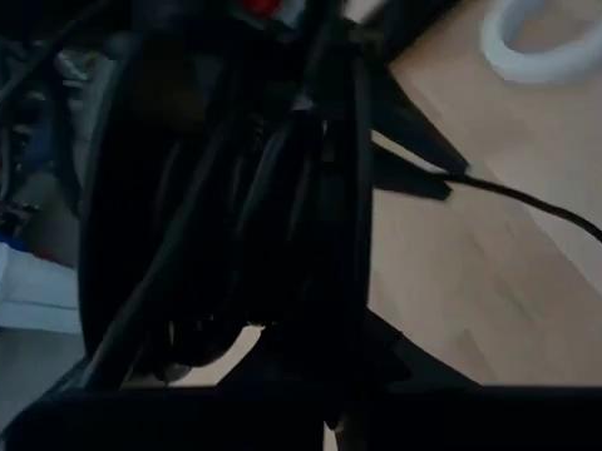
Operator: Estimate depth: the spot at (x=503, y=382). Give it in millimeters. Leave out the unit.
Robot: 295
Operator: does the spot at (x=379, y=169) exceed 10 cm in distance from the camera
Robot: yep
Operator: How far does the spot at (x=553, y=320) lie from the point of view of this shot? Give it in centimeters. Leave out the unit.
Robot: 28.6
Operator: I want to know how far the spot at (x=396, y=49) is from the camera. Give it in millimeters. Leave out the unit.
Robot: 455
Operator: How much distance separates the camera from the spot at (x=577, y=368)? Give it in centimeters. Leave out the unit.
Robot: 27.0
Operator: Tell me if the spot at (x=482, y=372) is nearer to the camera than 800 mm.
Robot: yep
